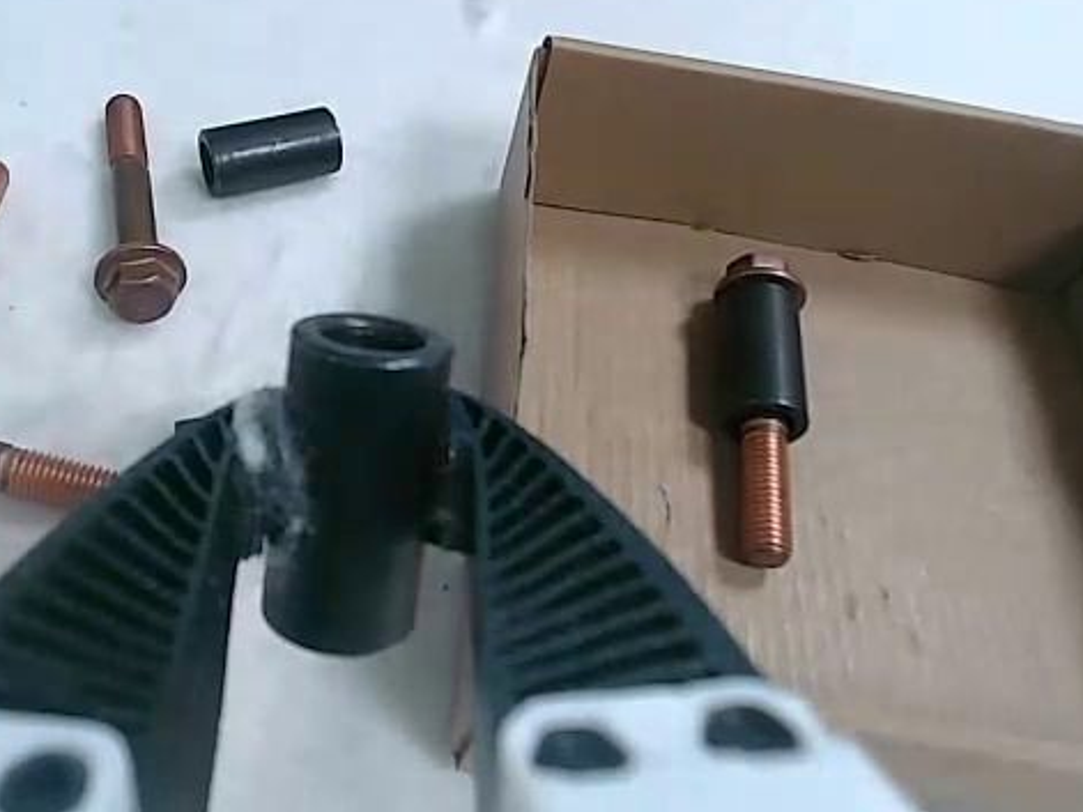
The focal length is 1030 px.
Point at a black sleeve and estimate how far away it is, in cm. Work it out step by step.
Pixel: (362, 364)
Edge pixels: (251, 480), (439, 489)
Size in pixels = √((439 - 251)² + (489 - 480)²) = 188 px
True size ≈ 2.3 cm
Distance from the camera = focal length · true size / size in pixels = 1030 · 2.3 / 188 = 12.6 cm
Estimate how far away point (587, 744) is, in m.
0.076
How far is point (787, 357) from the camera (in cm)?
23.6
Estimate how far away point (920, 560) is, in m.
0.226
